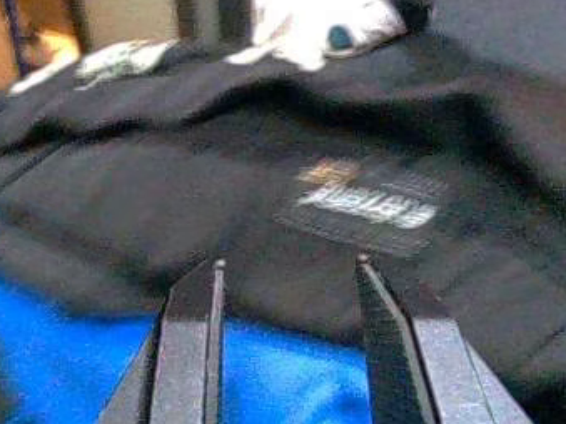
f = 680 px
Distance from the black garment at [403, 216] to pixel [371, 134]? approximately 32 mm
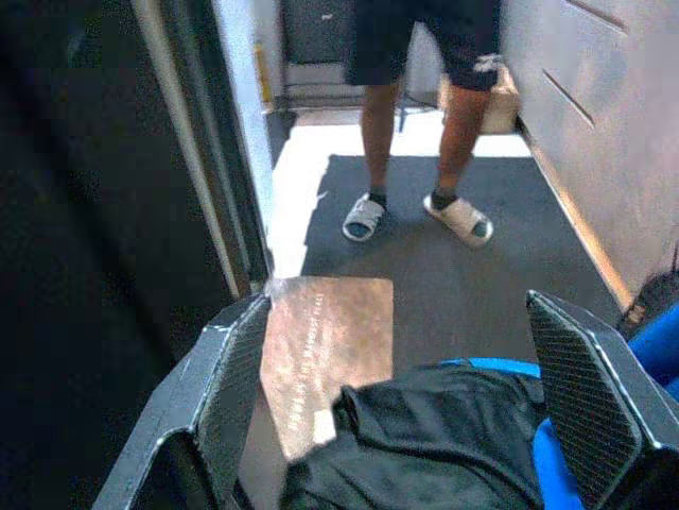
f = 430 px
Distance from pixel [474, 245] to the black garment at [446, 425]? approximately 1024 mm
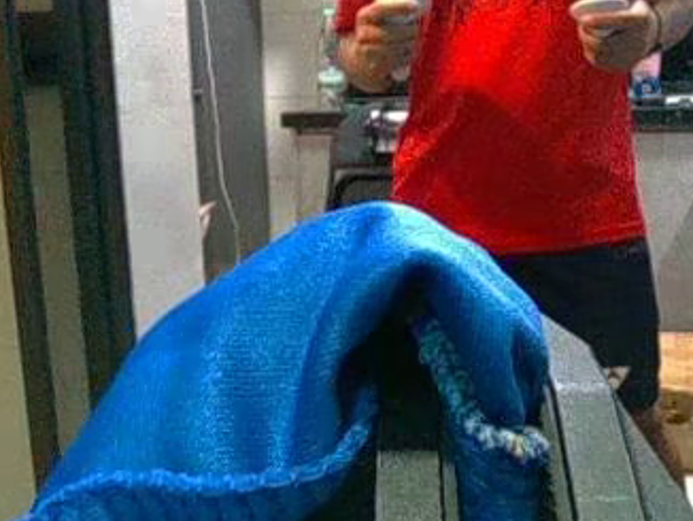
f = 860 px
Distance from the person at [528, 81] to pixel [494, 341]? approximately 1047 mm
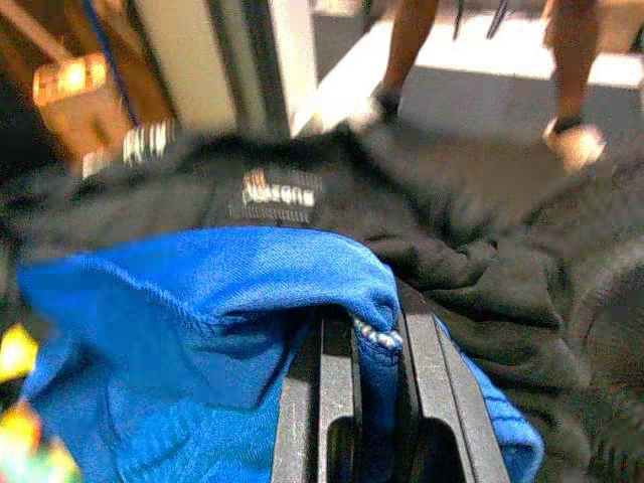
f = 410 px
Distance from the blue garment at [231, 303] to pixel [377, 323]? approximately 31 mm
